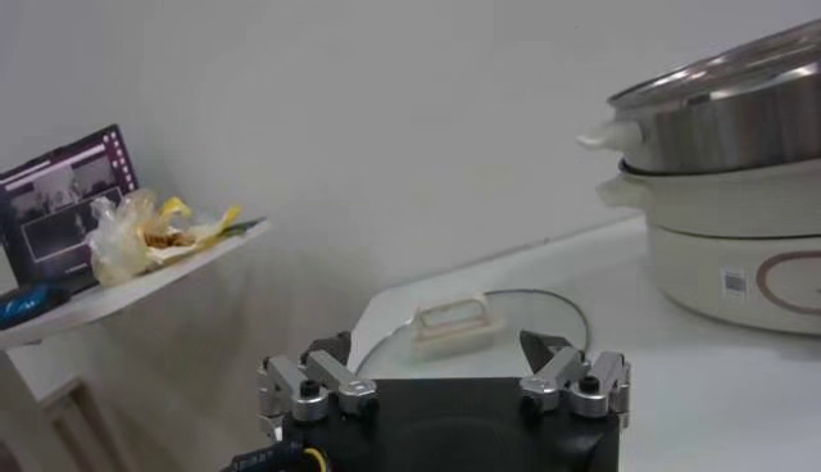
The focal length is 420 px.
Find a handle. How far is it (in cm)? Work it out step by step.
Position in the image: (617, 135)
Edge pixels: (577, 135), (643, 135)
Size in the image = 643 − 577 = 66 px
Actual size ≈ 6.5 cm
Depth = focal length × actual size ÷ size in the image = 420 × 6.5 ÷ 66 = 41.4 cm
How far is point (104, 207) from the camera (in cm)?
53.2
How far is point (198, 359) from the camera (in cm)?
101.1
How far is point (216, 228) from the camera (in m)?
0.607
